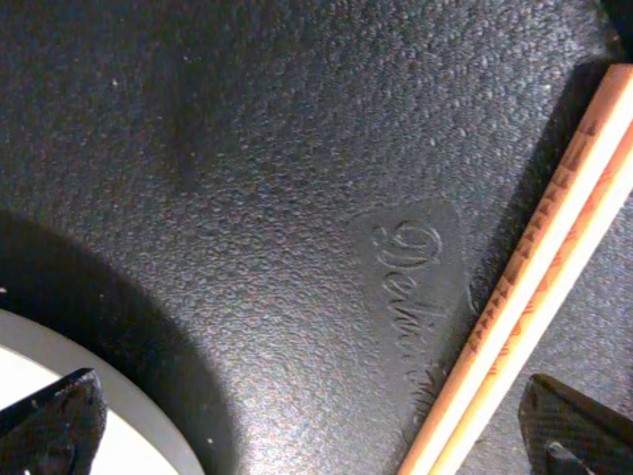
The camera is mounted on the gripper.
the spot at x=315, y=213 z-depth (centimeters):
11
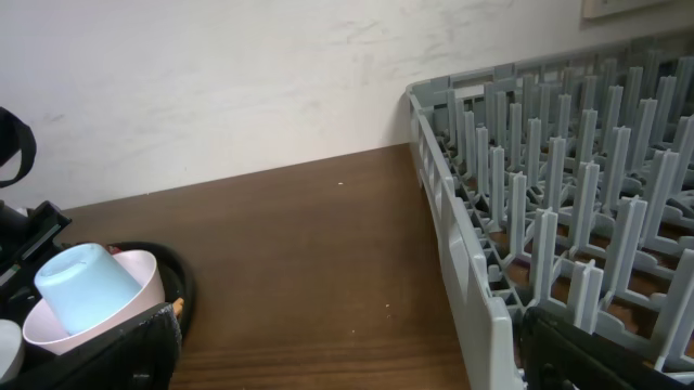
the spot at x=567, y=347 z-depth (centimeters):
7
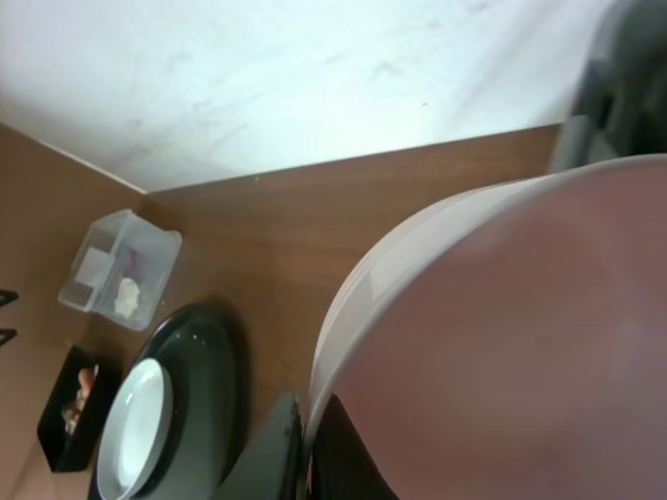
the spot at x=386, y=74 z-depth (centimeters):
34
